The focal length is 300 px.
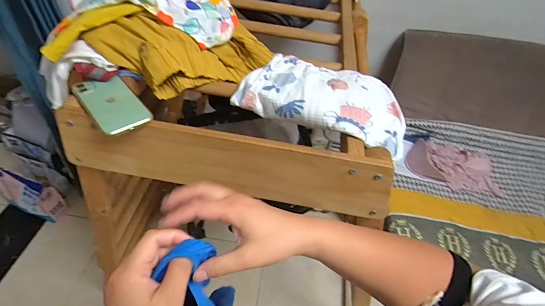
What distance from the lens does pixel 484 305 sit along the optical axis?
27.6 centimetres

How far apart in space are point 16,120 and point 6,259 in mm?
707

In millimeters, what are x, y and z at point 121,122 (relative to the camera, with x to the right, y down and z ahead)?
(-225, -45, 445)

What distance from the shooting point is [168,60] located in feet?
1.647

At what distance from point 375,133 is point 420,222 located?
3.084 ft

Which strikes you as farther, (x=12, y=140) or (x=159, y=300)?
(x=12, y=140)

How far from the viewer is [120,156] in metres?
0.541

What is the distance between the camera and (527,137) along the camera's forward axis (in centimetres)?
168.8

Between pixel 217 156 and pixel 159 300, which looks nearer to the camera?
pixel 159 300

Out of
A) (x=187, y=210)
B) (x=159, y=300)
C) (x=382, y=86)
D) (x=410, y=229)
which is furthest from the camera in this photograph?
(x=410, y=229)

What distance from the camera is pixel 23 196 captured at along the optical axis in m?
1.436

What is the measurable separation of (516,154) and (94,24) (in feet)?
6.833

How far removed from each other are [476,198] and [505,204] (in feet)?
0.498

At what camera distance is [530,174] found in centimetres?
165.3

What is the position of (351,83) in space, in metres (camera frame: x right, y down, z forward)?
(0.151, -0.132, 0.565)

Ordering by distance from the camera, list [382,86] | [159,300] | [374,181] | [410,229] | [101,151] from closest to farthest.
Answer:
[159,300] → [374,181] → [101,151] → [382,86] → [410,229]

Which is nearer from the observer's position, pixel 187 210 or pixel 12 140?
pixel 187 210

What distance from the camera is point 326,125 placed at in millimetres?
496

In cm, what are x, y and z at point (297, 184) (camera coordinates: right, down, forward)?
(4.3, 5.3, 50.2)

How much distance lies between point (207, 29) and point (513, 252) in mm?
1481

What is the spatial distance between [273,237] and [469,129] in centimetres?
172.6

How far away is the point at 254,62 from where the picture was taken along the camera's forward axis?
2.088 feet

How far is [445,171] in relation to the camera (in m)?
1.506
